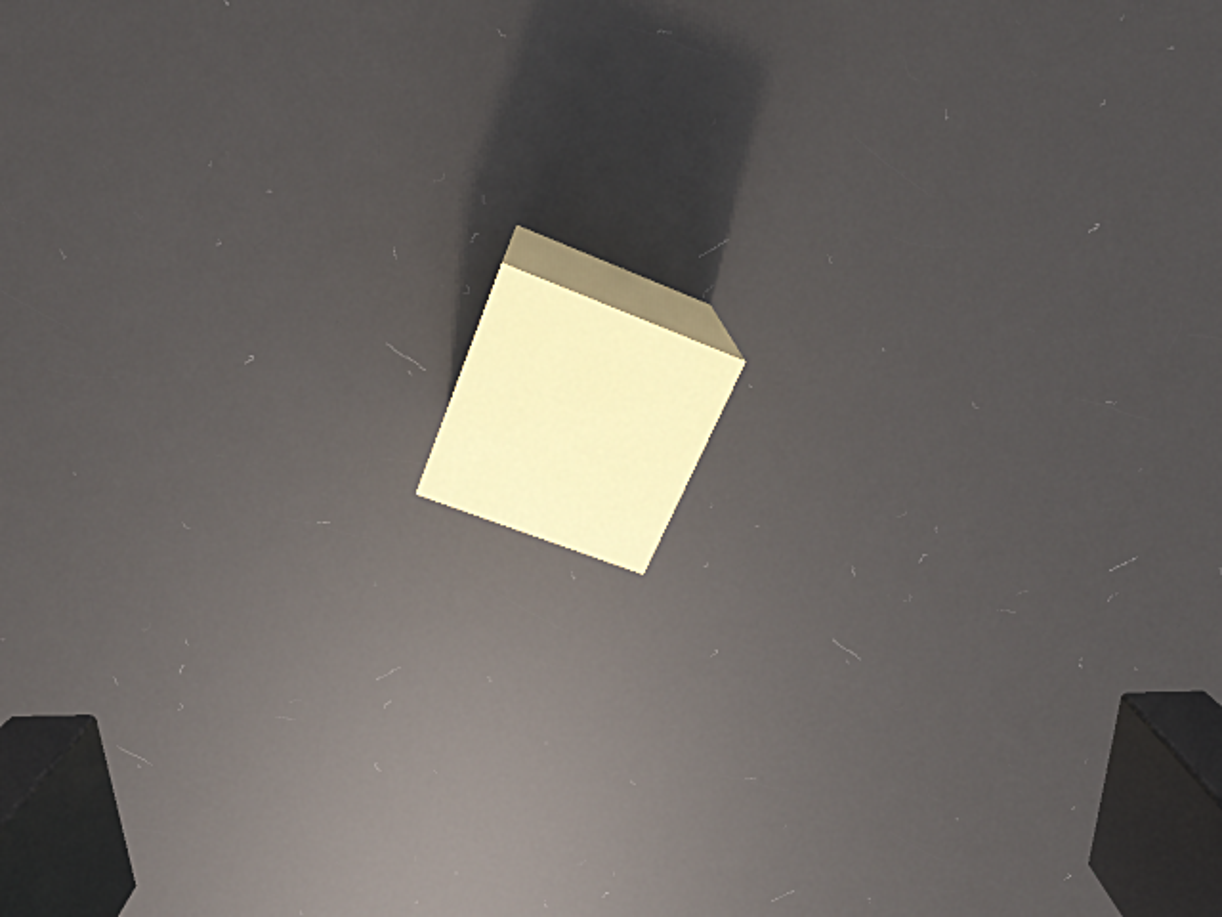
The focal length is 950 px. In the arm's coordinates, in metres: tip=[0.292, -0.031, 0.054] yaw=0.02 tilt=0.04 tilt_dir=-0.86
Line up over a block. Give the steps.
Block: at (581, 404)
Where the gripper would land: (589, 396)
Error right in the picture ≈ -0.002 m
Error up in the picture ≈ -0.002 m
Picture right, in the arm's axes = (cos(yaw), sin(yaw)) = (cos(0.02), sin(0.02)) = (1.000, 0.020)
Picture up, in the arm's axes = (-sin(yaw), cos(yaw)) = (-0.020, 1.000)
Move = error right · picture right + error up · picture up = -0.002 · (1.000, 0.020) + (-0.002) · (-0.020, 1.000) = (-0.002, -0.002) m
Goal = tip + move = (0.292, -0.031) + (-0.002, -0.002) = (0.290, -0.033) m
Length of the move = √((-0.002)² + (-0.002)²) = 0.003 m
Already lined up (within 0.02 m)? 0.003 < 0.02, so yes
